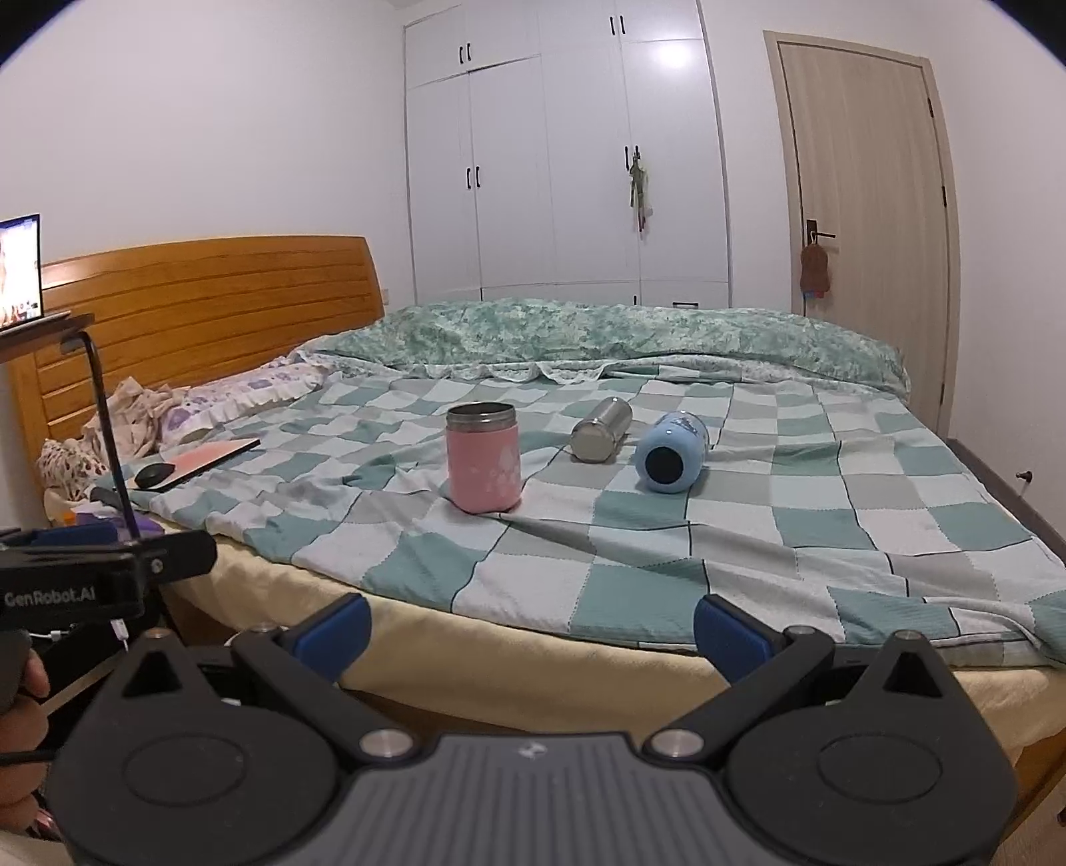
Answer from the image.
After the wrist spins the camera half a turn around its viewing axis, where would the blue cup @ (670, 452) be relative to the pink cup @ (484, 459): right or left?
left
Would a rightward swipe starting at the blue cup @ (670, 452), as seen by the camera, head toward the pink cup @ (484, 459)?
no
